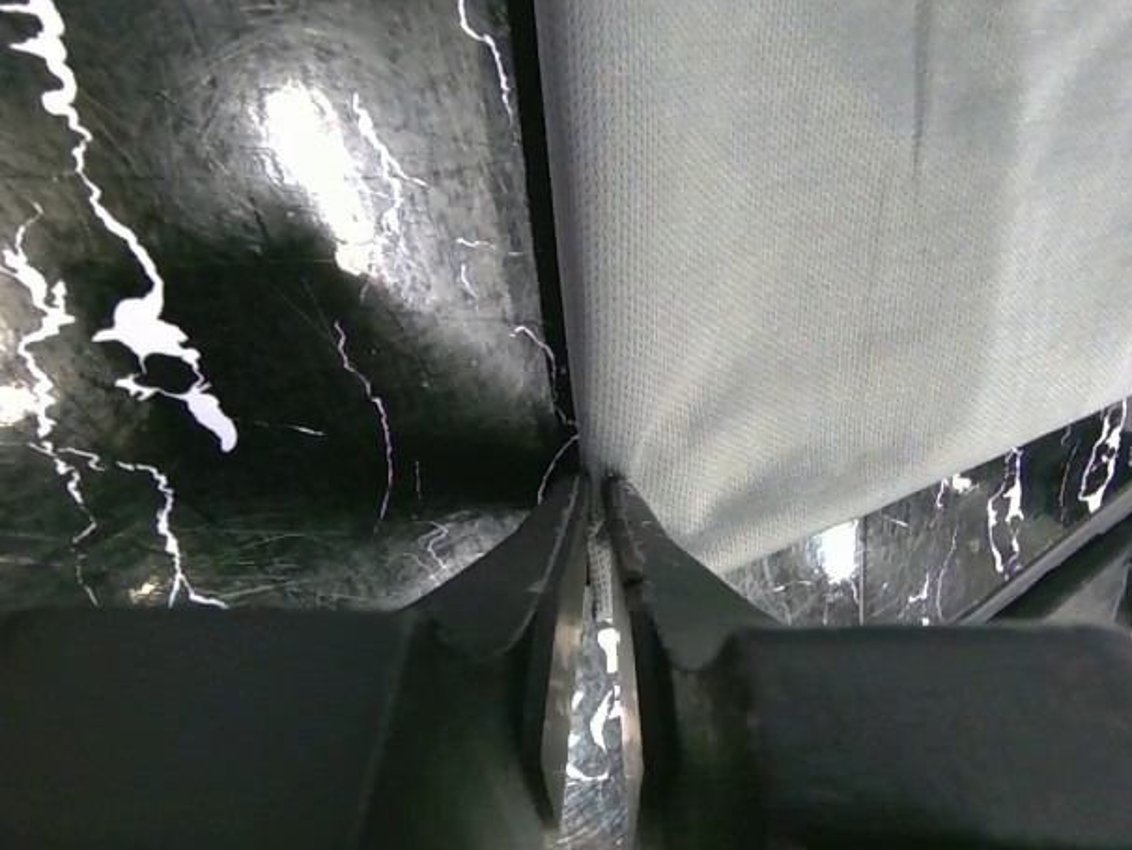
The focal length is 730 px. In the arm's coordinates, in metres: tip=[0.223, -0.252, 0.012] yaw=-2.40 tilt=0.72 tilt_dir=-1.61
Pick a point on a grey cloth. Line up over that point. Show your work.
Grey cloth: pixel (873, 191)
Where the gripper would land: (591, 503)
Gap right in the image ≈ 0.066 m
Gap up in the image ≈ 0.060 m
Image right, in the arm's axes = (cos(yaw), sin(yaw)) = (cos(-2.40), sin(-2.40)) = (-0.737, -0.675)
Image up, in the arm's axes = (-sin(yaw), cos(yaw)) = (0.675, -0.737)
Move = gap right × image right + gap up × image up = 0.066 × (-0.737, -0.675) + 0.060 × (0.675, -0.737) = (-0.008, -0.089) m
Goal = tip + move = (0.223, -0.252) + (-0.008, -0.089) = (0.215, -0.341) m
Length of the move = √((-0.008)² + (-0.089)²) = 0.089 m
Lined up before moving (within 0.02 m)? 0.089 ≥ 0.02, so no
